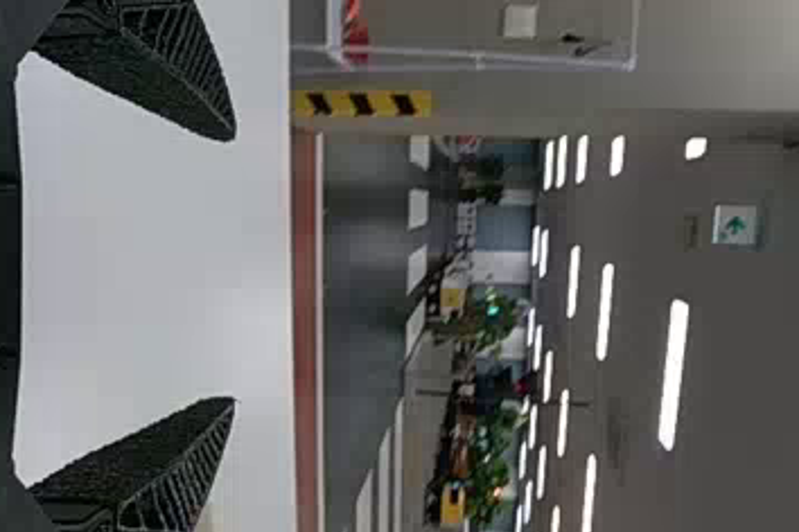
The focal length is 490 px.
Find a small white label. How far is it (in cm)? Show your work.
Position in the image: (734, 217)
Edge pixels: (714, 225), (757, 225)
Size in pixels = 757 − 714 = 43 px
True size ≈ 24.5 cm
Distance = focal length × true size / size in pixels = 490 × 24.5 / 43 = 279.2 cm
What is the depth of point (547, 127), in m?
2.496
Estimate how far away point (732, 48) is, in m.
1.933
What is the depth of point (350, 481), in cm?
411.1
